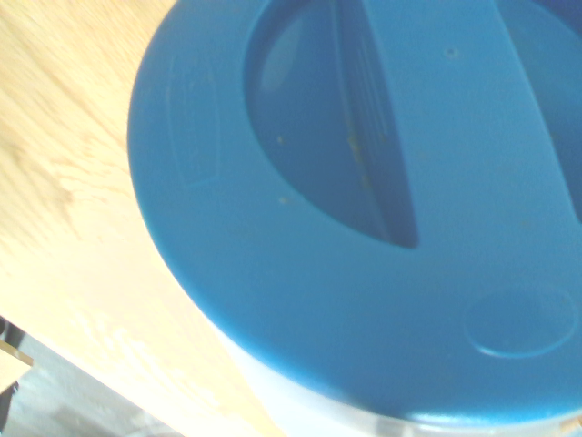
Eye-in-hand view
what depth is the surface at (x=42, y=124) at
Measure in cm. 33.1 centimeters
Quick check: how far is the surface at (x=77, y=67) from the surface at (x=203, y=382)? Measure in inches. 10.6 inches
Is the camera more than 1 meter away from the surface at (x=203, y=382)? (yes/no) No
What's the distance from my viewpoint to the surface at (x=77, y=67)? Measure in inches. 12.5 inches
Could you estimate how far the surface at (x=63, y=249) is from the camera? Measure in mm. 378 millimeters
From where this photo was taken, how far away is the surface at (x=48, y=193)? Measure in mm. 355 millimeters
